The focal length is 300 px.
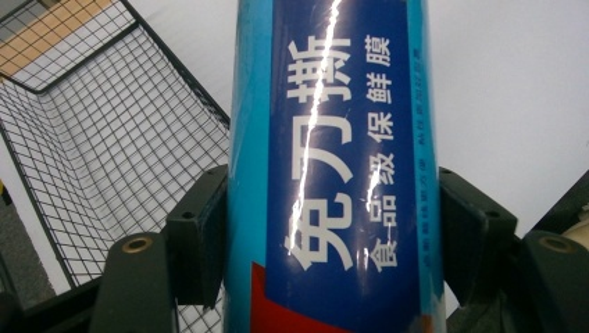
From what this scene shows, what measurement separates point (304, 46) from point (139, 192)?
0.273 m

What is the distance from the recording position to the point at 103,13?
1.234 feet

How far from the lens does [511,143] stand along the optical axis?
0.251 metres

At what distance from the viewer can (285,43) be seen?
7.3 cm

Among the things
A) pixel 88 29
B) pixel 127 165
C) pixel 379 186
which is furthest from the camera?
pixel 88 29

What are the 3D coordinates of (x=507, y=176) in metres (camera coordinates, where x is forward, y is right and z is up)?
(0.243, 0.173, -0.008)

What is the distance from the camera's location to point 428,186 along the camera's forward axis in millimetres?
71

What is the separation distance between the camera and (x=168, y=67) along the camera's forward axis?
0.333m

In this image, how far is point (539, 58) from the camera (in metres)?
0.270

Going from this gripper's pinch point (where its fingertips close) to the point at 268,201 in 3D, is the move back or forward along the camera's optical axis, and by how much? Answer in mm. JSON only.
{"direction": "back", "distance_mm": 45}

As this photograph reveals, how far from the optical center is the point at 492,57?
0.277 metres

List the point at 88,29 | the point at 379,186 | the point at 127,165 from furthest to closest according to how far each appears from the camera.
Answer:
the point at 88,29
the point at 127,165
the point at 379,186

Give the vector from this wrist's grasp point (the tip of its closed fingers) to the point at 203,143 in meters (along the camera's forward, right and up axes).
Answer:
(0.184, -0.099, 0.030)

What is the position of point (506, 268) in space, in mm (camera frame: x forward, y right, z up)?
(68, 48, -23)

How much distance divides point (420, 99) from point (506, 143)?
0.761ft

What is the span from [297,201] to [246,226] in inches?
0.58

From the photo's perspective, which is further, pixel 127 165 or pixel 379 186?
pixel 127 165

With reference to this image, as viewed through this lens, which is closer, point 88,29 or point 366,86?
point 366,86

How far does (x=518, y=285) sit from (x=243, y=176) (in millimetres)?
65

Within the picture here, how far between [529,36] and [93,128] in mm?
446

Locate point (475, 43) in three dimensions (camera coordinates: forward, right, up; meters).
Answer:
(0.284, 0.172, 0.117)

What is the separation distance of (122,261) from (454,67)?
307 millimetres

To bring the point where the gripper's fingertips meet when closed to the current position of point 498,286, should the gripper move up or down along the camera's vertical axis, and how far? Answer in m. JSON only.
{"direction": "down", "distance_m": 0.021}

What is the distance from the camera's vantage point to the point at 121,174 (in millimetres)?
299

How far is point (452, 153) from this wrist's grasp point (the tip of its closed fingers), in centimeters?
19.0

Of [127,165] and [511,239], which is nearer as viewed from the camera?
[511,239]

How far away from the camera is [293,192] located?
67 millimetres
